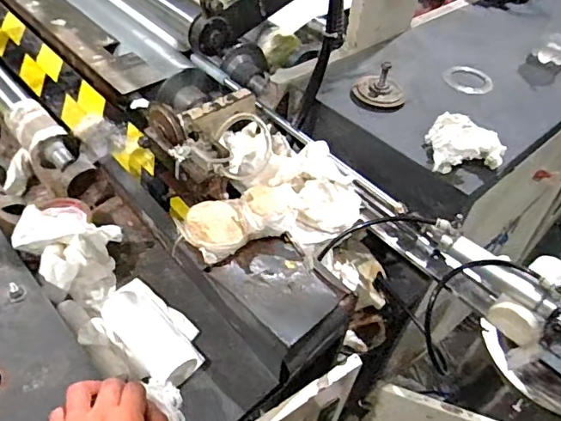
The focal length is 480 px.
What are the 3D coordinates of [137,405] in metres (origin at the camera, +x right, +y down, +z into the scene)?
(-0.132, 0.181, 0.444)

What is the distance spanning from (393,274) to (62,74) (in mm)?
749

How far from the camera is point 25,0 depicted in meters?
1.10

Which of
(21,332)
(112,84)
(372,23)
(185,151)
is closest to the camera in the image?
(21,332)

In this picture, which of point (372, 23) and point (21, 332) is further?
point (372, 23)

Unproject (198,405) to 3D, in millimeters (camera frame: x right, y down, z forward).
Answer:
(-98, 233, 573)

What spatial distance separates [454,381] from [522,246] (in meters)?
0.50

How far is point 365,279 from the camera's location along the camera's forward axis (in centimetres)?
86.0

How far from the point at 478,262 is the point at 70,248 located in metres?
0.56

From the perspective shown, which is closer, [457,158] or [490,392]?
[457,158]

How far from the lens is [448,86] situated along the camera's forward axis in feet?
3.18

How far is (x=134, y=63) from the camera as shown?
954 millimetres

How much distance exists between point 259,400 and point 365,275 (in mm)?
361

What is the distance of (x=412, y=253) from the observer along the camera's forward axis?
76.8 centimetres

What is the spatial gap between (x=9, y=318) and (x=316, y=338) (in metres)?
0.35

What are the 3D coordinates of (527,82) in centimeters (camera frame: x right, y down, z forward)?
(54.5, -28.4, 106.1)

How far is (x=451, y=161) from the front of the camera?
771 mm

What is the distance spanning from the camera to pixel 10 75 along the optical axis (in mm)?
905

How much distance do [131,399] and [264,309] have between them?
174 millimetres

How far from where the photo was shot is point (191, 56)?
101.7 cm

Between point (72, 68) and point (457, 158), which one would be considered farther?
point (72, 68)

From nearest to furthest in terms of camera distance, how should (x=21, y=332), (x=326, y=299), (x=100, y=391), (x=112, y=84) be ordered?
1. (x=100, y=391)
2. (x=21, y=332)
3. (x=326, y=299)
4. (x=112, y=84)

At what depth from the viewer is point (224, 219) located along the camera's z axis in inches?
24.17
